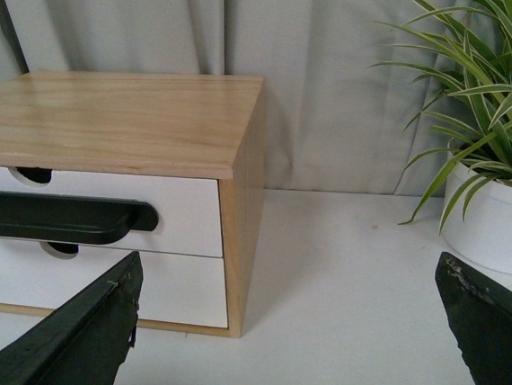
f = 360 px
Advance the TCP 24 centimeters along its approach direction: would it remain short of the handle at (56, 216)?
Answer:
no
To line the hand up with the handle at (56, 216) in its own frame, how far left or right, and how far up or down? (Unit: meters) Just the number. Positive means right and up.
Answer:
(-0.166, -0.098)
